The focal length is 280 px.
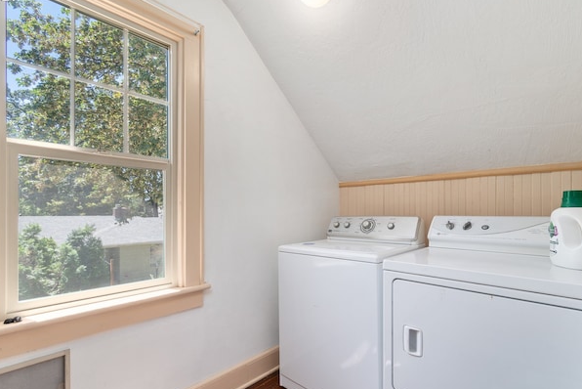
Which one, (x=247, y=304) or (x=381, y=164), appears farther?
(x=381, y=164)

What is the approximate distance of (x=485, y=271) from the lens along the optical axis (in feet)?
3.36

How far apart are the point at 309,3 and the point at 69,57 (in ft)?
3.67

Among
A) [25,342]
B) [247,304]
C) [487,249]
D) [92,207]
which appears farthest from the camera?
[247,304]

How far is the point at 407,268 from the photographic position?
1189 millimetres

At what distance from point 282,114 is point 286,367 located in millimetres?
1622

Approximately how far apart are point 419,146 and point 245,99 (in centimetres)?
114

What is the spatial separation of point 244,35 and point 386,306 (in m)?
1.73

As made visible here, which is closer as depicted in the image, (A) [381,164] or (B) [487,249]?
(B) [487,249]

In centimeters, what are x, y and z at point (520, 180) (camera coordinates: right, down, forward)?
(129, -8, 160)

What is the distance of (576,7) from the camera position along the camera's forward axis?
1.06 m

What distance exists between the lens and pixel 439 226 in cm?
165

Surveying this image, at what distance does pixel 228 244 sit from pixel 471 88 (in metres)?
1.52

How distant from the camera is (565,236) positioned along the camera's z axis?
1103 mm

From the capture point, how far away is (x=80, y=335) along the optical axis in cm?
109

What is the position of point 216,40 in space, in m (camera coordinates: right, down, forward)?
(-0.43, -0.88, 1.60)

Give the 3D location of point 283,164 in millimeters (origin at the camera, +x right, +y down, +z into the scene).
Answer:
(-54, -208, 1951)

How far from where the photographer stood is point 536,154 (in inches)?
59.8

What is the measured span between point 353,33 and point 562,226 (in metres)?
1.26

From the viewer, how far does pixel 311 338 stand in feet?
4.99

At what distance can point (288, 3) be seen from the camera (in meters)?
1.50

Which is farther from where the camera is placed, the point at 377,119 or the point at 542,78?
the point at 377,119

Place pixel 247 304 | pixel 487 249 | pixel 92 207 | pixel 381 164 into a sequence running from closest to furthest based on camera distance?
pixel 92 207 < pixel 487 249 < pixel 247 304 < pixel 381 164
